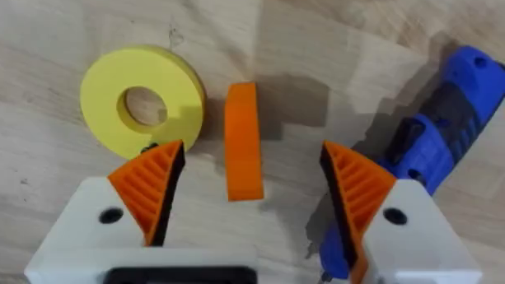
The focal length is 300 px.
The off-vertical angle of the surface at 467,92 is 68°.
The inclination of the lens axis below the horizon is 62°.
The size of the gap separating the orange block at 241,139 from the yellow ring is 2.0 centimeters.
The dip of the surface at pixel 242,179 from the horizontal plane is 47°.
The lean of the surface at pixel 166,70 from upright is 89°.
